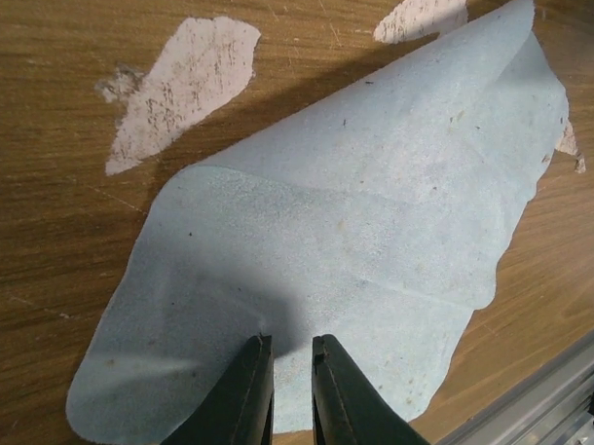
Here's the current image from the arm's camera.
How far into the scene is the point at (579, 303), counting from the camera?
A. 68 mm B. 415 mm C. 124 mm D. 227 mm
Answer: D
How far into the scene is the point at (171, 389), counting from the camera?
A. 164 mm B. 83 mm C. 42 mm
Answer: B
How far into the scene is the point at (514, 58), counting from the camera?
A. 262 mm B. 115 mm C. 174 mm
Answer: B
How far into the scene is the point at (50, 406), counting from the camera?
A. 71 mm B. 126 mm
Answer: A
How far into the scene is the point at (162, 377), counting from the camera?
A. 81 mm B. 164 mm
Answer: A
